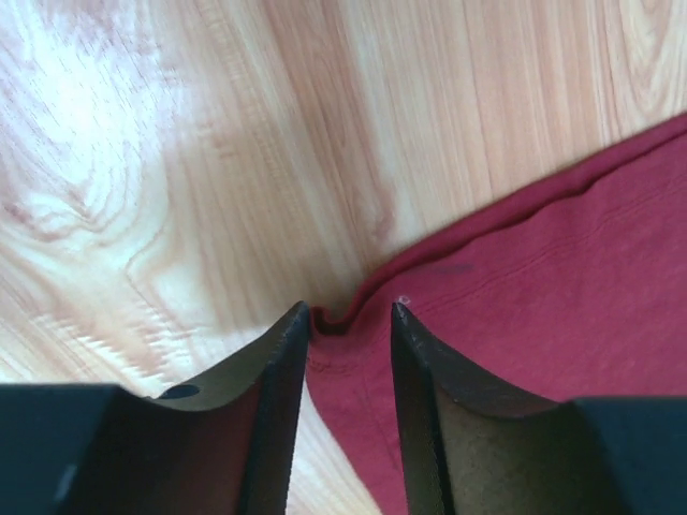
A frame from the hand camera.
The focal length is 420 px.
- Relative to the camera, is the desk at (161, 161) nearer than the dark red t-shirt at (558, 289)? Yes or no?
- Yes.
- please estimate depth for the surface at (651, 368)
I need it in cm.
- Around 22 centimetres.
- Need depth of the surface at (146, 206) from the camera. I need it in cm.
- Around 12 centimetres.
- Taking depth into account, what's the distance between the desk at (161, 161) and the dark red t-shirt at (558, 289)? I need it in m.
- Around 0.16 metres.
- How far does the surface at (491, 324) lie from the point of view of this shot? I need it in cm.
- Around 18 centimetres.
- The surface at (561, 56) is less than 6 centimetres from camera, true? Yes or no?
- No.
